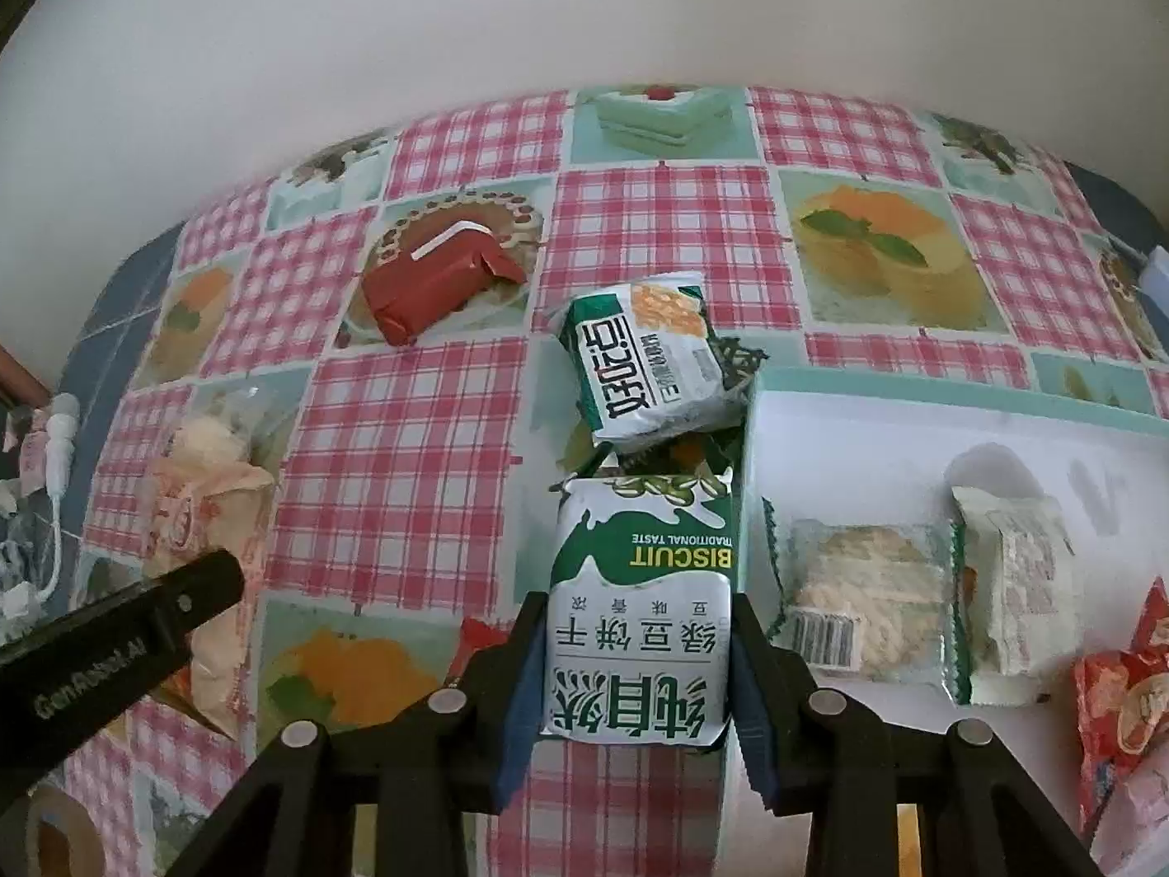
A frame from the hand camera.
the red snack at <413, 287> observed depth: 21.1 centimetres
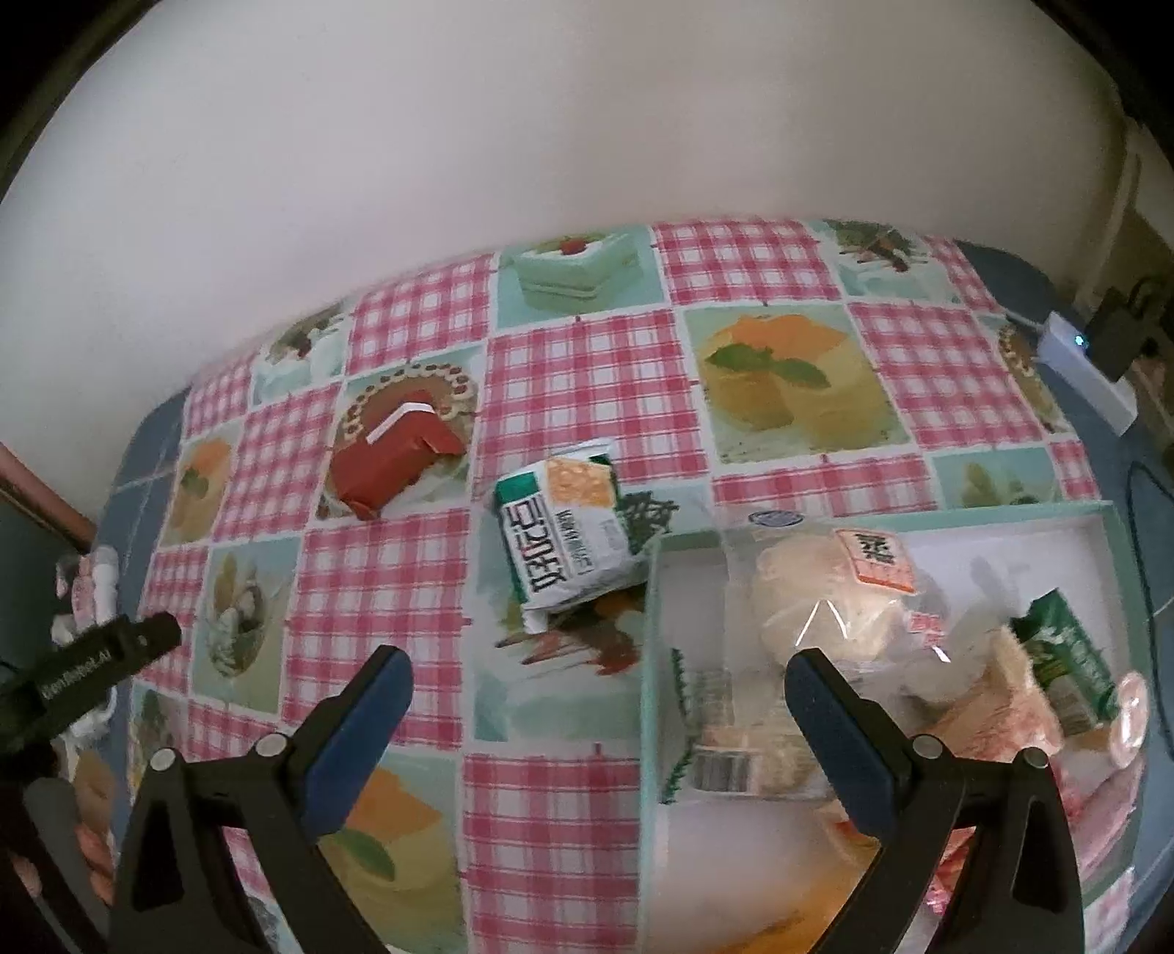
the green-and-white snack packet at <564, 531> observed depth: 18.9 centimetres
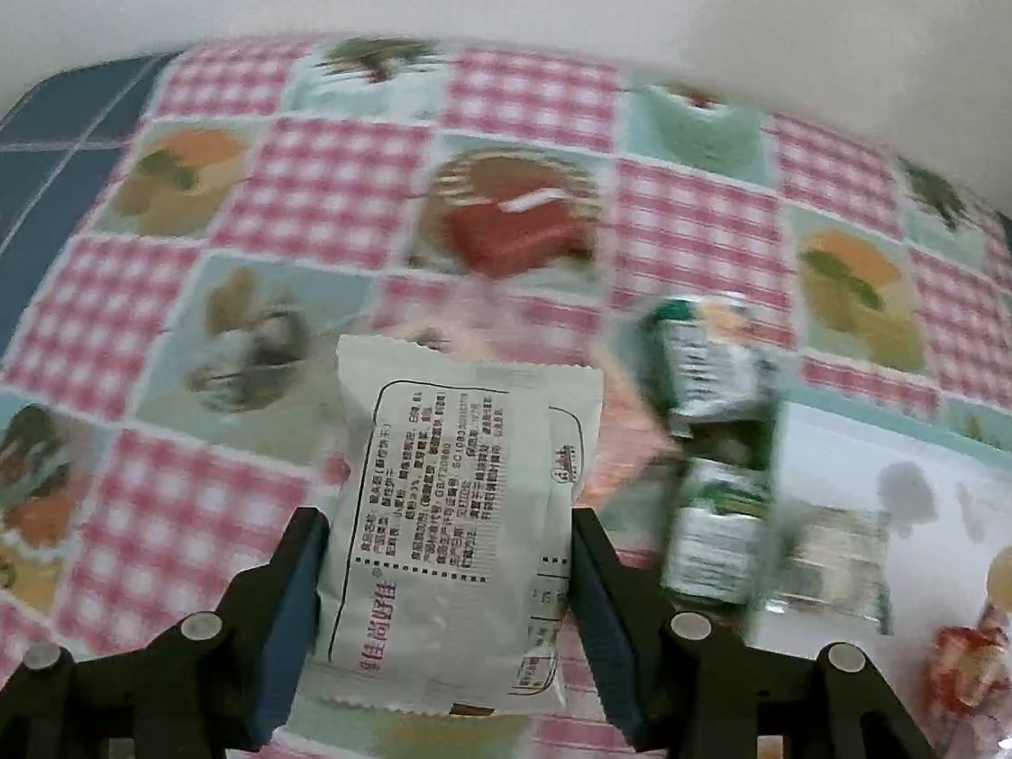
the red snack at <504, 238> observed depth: 28.6 centimetres
